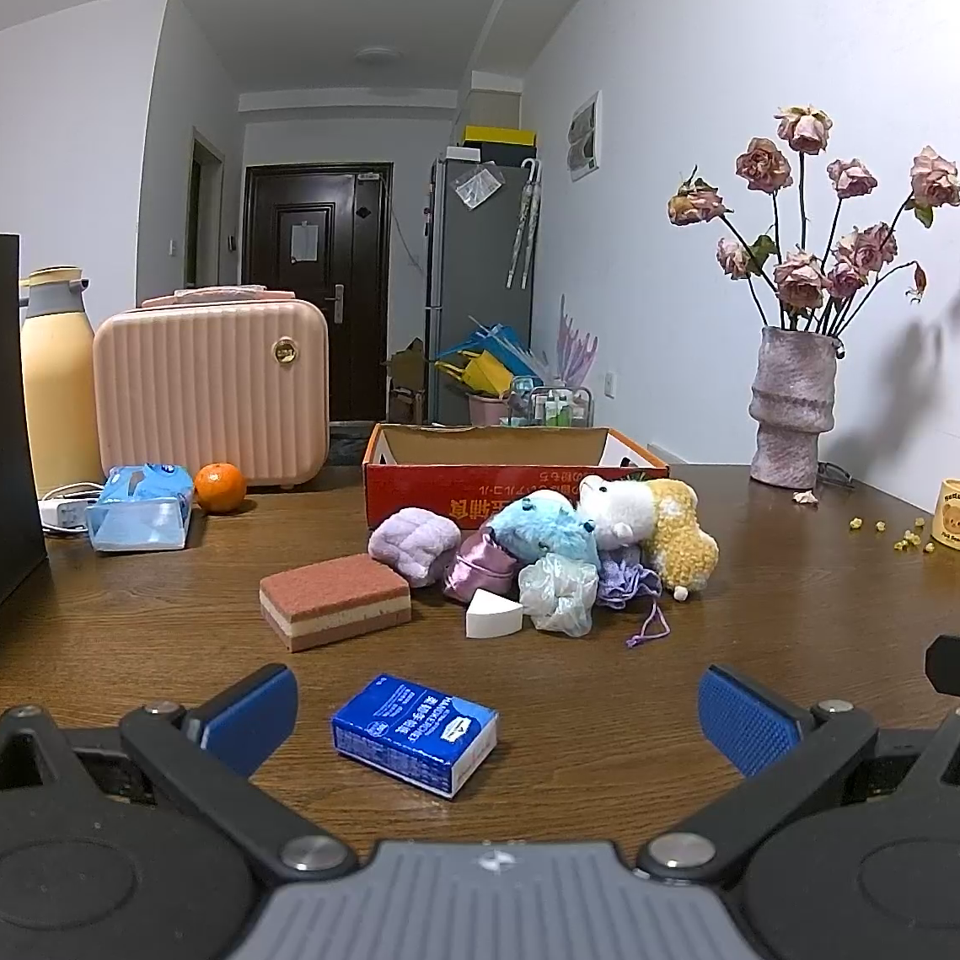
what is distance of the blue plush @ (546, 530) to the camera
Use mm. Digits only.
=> 470
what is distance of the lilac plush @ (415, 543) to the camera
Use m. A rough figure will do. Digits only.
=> 0.49
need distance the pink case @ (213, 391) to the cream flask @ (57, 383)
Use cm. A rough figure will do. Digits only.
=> 23
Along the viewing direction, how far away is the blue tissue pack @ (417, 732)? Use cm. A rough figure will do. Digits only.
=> 30
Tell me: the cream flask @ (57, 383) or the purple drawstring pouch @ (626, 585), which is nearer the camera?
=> purple drawstring pouch
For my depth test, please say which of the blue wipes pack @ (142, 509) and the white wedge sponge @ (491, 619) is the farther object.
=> blue wipes pack
